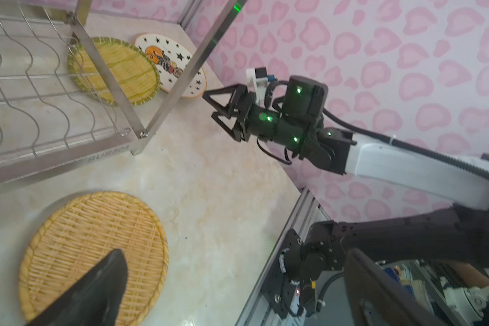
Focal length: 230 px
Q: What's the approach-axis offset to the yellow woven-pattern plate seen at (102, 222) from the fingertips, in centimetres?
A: About 18.3 cm
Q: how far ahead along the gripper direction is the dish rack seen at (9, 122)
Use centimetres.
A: About 24.5 cm
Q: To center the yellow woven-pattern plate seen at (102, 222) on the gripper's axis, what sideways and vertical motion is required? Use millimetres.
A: 195 mm to the left and 176 mm down
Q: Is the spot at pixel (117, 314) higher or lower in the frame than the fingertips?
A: Lower
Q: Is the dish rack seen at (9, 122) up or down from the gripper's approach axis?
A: Down
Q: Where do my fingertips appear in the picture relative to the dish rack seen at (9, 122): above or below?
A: Below
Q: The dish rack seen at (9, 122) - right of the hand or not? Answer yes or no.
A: No
